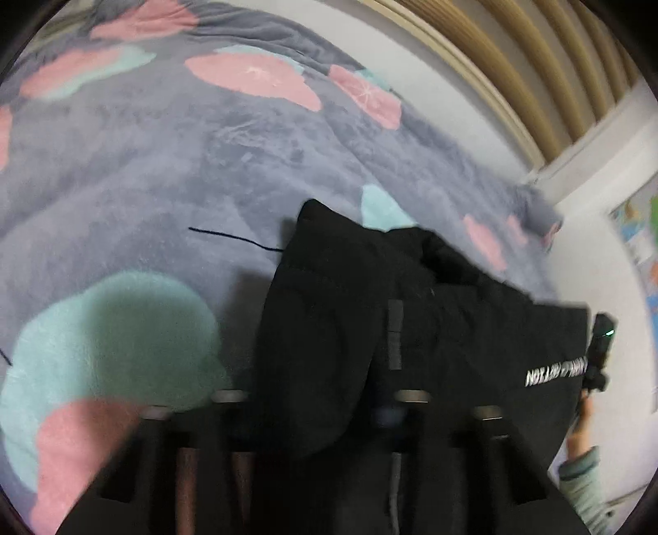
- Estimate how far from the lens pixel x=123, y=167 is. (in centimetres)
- About 17 cm from the camera.
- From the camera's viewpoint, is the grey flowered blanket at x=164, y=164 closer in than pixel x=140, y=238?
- Nope
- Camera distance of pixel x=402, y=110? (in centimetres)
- I'd estimate 58 cm.
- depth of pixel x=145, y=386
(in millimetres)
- Close to 123 mm.
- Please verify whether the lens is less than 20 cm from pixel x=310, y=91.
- Nope
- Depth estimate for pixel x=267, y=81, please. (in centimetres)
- Estimated at 33 cm.
